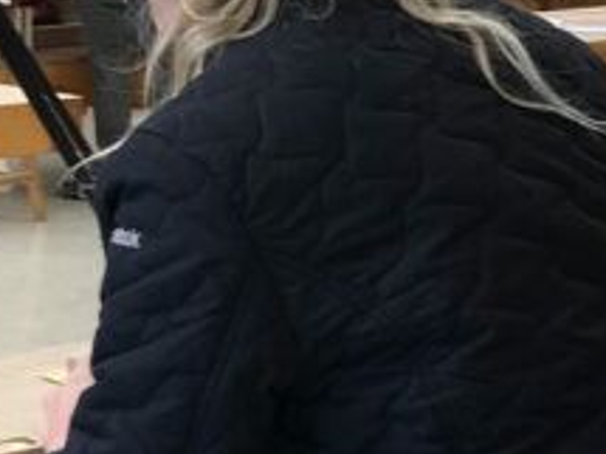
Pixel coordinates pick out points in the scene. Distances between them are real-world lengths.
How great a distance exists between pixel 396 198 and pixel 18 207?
628cm

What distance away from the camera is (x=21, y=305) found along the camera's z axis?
20.2ft

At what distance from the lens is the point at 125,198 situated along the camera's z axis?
147 centimetres

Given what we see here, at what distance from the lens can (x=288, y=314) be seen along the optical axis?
1.44 m

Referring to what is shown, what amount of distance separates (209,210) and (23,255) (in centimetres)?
550

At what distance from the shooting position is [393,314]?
1445 millimetres

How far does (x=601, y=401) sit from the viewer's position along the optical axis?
149 centimetres

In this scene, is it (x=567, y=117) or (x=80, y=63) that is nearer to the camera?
(x=567, y=117)

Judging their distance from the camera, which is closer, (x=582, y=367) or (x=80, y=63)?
(x=582, y=367)

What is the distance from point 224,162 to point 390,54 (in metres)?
0.13

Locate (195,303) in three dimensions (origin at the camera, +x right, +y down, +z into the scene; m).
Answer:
(-0.07, 0.05, 1.43)

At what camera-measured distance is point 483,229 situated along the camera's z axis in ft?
4.80

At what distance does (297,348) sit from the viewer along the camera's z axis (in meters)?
1.44

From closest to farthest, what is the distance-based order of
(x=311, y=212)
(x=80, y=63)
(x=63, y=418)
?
1. (x=311, y=212)
2. (x=63, y=418)
3. (x=80, y=63)

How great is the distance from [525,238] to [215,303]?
0.21 meters

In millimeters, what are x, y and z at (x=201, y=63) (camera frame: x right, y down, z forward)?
(-67, -109, 1501)

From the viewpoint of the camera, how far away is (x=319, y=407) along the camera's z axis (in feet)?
4.83

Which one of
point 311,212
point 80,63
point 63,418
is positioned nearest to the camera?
point 311,212

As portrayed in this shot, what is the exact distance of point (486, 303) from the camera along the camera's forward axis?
146cm

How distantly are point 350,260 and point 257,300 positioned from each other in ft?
0.21

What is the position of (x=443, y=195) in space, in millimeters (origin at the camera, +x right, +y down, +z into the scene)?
(89, -20, 1456)

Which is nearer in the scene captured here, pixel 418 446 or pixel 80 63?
pixel 418 446

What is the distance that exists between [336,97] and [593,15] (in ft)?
12.3
